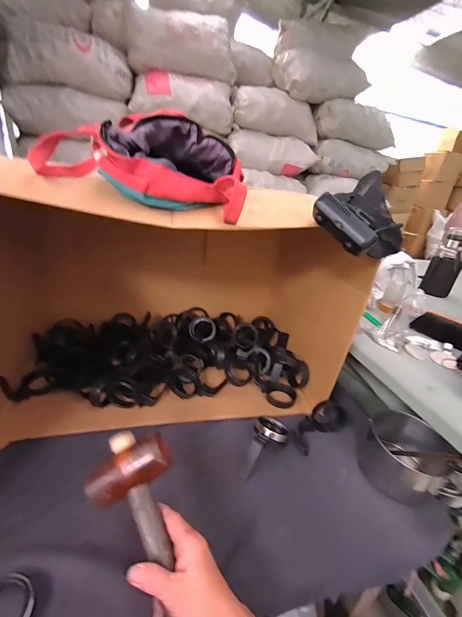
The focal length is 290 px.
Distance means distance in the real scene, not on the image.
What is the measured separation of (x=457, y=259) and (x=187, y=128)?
0.901 meters

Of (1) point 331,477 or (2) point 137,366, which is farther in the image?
(2) point 137,366

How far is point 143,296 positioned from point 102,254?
0.172 meters

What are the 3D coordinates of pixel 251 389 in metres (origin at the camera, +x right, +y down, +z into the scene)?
(0.051, 0.195, 0.693)

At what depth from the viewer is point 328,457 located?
1.828ft

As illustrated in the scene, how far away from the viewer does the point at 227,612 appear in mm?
285

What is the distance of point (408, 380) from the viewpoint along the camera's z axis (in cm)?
51.3

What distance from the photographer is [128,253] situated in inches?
29.89

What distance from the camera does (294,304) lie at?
786 mm

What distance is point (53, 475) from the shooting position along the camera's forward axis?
1.423ft

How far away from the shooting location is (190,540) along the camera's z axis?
1.042ft

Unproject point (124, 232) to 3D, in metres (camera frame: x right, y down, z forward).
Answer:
(-0.267, -0.189, 0.718)

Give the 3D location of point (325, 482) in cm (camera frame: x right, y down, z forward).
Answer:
(17.1, 31.4, 52.0)

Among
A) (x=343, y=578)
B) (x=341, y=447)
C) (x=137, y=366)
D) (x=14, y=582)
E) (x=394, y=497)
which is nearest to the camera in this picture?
(x=14, y=582)

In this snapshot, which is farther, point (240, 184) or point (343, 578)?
point (343, 578)

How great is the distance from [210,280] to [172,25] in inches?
92.71

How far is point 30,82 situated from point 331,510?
9.716ft

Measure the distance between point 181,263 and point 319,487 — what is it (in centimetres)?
63.9

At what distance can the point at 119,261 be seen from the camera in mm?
755

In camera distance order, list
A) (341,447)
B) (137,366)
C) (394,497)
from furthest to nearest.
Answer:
1. (137,366)
2. (341,447)
3. (394,497)

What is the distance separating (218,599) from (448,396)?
0.442 m

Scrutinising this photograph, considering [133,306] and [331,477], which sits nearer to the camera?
[331,477]

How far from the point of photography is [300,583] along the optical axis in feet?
1.434
